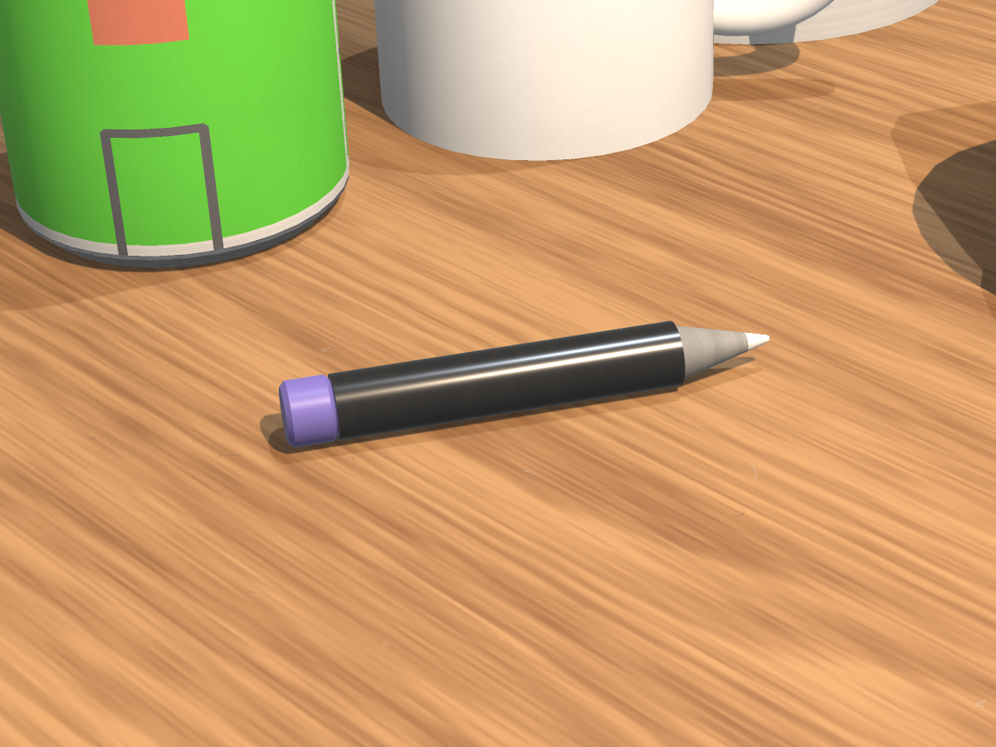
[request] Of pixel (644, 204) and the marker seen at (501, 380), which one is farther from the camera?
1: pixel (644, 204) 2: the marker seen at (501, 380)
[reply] 1
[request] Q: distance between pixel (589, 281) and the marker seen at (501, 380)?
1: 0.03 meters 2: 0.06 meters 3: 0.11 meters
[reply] 2
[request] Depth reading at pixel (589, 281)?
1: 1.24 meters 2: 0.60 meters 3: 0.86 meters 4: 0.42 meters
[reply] 4
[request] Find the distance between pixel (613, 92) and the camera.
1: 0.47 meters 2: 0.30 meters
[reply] 1
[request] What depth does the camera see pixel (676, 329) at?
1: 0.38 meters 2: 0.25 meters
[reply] 1
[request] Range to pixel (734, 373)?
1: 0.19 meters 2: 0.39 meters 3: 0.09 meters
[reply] 2
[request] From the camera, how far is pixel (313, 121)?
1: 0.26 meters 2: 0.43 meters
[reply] 2
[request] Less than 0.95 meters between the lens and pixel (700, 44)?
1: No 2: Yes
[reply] 2
